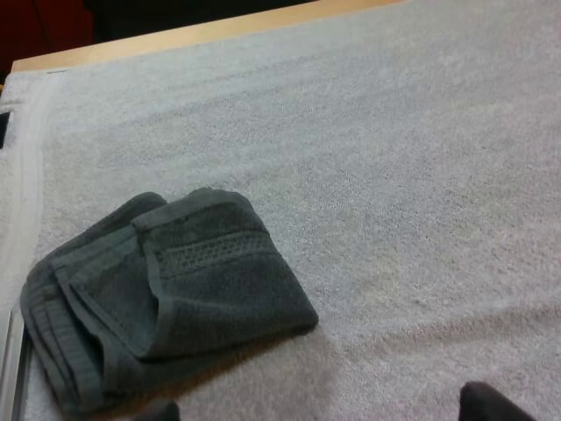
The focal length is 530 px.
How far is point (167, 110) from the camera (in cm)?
63.8
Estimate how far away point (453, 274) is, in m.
0.443
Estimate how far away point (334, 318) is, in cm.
43.0
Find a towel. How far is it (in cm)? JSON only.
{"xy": [166, 289], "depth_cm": 40.5}
